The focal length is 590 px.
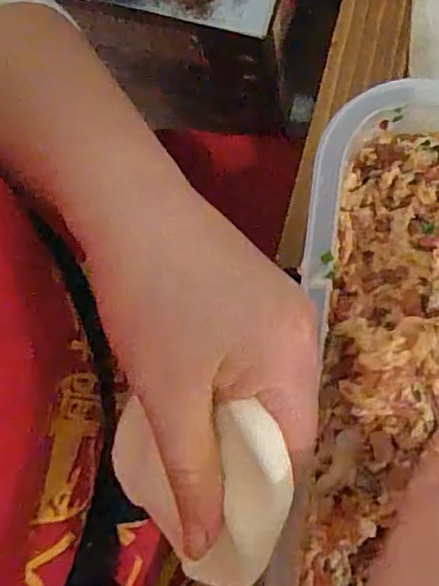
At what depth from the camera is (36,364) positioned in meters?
0.280

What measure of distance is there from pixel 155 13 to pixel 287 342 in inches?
9.14

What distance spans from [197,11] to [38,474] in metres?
0.250

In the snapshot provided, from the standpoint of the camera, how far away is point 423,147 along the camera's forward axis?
270mm

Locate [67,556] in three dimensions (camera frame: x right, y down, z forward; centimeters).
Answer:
(-6.6, 11.5, 32.0)

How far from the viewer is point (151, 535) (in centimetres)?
38.8

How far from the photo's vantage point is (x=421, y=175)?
0.272 m

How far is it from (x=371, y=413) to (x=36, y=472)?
148 millimetres

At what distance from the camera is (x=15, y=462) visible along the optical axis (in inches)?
10.92

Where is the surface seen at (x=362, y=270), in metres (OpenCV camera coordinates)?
(0.069, -0.012, 0.282)

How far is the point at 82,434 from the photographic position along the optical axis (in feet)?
1.006

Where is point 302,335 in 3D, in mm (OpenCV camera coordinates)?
(30, 13, 210)

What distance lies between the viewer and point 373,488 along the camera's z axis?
260 millimetres

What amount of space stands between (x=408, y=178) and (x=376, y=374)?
99mm

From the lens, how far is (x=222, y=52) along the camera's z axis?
14.49 inches

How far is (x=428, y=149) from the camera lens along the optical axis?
27.0 centimetres
